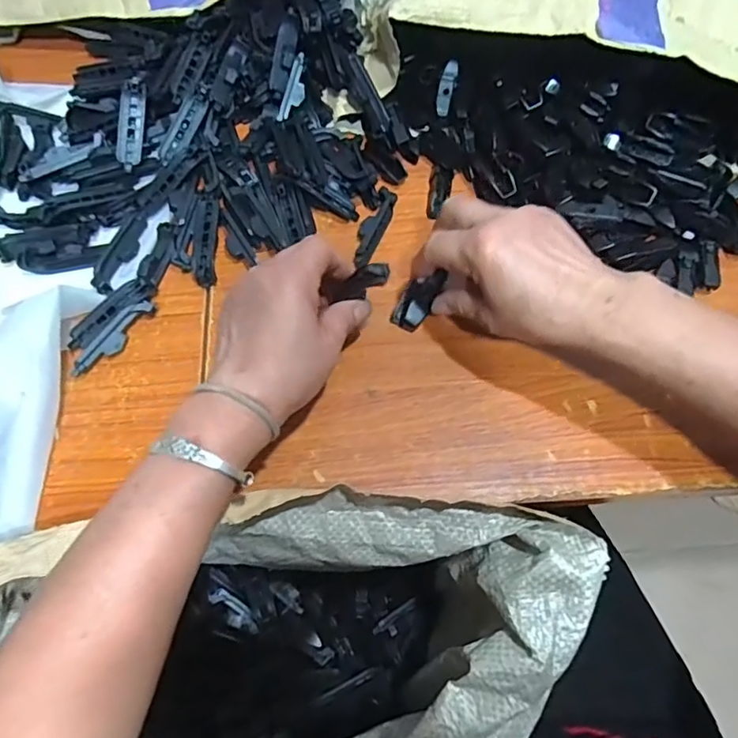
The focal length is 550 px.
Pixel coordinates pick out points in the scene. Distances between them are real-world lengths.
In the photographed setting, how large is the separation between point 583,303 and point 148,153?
377mm

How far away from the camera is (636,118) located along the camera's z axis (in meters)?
0.455

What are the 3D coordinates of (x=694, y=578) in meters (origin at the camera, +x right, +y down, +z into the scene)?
(0.517, 0.333, 0.874)

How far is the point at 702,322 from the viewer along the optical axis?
0.987ft

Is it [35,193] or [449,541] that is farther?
[35,193]

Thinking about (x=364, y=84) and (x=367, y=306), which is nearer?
(x=367, y=306)

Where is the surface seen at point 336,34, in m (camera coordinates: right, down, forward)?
(-0.027, -0.286, 0.471)

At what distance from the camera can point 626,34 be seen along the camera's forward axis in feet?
1.262

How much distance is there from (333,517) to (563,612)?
15.2 cm

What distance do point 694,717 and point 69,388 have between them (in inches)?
20.25

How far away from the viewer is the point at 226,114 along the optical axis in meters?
0.471

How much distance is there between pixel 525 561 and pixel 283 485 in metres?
0.164

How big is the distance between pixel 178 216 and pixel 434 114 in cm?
23.4

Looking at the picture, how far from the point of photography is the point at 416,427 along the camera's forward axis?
0.388 m

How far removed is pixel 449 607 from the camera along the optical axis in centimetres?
50.4

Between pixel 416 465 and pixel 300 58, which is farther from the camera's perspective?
pixel 300 58

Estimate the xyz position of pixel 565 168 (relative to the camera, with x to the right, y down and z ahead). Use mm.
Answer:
(156, -159, 438)

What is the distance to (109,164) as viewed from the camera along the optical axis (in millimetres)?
464

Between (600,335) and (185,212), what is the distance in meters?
0.325

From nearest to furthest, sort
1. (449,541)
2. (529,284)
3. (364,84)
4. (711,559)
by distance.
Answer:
(529,284), (449,541), (364,84), (711,559)

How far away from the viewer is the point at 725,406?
11.53 inches

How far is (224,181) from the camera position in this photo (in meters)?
0.451

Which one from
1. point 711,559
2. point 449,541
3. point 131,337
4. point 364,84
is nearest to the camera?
point 449,541
